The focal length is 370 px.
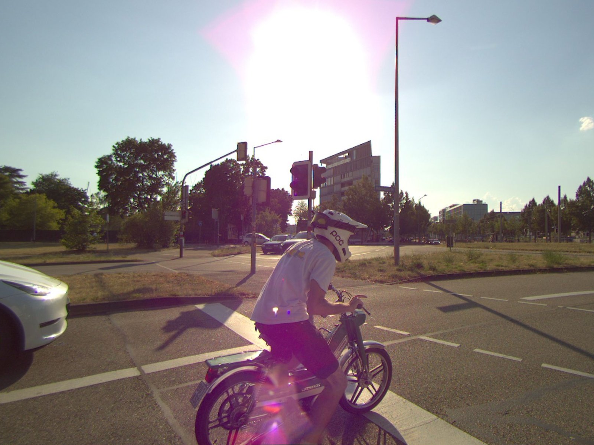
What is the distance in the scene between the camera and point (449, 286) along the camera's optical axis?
30.7 ft

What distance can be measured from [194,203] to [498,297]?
6497 cm

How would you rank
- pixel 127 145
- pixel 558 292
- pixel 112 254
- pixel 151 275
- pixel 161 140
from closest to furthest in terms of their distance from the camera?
pixel 558 292
pixel 151 275
pixel 112 254
pixel 127 145
pixel 161 140

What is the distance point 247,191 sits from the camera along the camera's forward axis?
12154mm

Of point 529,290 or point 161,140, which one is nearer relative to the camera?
point 529,290

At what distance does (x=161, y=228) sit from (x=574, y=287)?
29407mm

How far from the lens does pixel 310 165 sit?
9757 mm

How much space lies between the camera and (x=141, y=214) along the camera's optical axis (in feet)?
102

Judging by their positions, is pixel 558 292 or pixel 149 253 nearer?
pixel 558 292

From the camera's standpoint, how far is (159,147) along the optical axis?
6984cm

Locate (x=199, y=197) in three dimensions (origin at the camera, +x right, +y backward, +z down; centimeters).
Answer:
(-1825, -6759, -456)

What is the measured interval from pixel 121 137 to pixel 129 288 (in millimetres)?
74390

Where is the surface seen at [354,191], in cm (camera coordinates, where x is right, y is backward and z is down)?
(1137, -7288, -599)

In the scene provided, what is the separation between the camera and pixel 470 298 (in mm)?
7737

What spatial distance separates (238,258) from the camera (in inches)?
769

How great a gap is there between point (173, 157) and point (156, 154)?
15.4 feet

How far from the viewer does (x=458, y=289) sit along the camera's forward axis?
8.85 metres

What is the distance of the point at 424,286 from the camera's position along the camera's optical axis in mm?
9279

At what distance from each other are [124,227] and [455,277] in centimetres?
2701

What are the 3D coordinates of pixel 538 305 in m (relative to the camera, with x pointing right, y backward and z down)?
(4.71, -7.21, 1.55)

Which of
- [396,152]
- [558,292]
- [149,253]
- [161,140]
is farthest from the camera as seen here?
[161,140]

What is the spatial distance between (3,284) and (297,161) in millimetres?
7173
